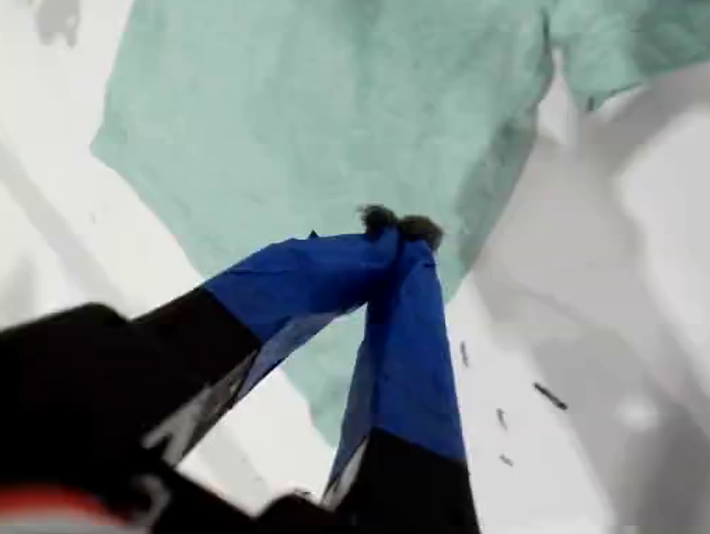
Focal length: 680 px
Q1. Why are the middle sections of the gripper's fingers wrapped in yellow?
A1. They're blue, not yellow.

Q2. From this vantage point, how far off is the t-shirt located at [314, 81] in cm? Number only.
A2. 34.1

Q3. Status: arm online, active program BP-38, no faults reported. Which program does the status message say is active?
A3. The active program is BP-38.

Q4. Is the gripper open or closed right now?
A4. The gripper looks closed, with its two fingertips meeting.

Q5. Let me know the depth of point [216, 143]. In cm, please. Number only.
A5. 39.3

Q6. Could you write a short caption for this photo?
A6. A robot gripper with blue-wrapped fingers reaches over a pale green garment spread on a white surface.

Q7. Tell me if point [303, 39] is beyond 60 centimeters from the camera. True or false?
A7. false

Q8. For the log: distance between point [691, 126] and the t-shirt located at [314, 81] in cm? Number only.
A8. 17.6

